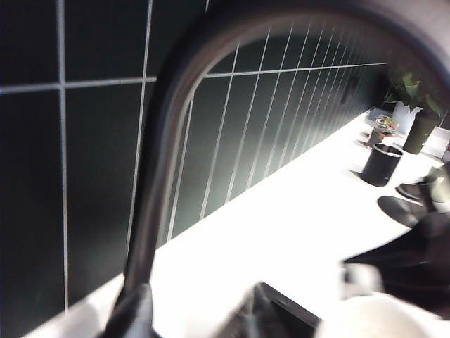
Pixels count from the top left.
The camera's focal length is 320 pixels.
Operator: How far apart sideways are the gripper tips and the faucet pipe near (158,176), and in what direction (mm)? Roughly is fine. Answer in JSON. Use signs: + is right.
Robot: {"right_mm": -42}
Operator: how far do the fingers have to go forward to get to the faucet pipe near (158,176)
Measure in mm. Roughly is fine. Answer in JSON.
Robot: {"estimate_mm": 125}
